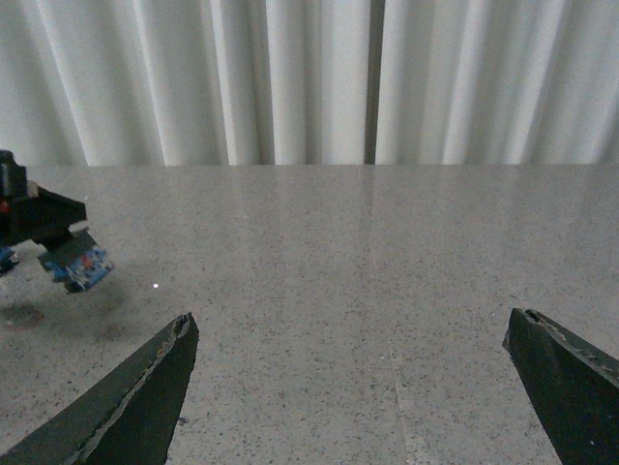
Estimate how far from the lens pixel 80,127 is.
67.1 cm
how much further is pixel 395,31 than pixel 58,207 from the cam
29.8 cm
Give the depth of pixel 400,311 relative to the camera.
34.9 cm
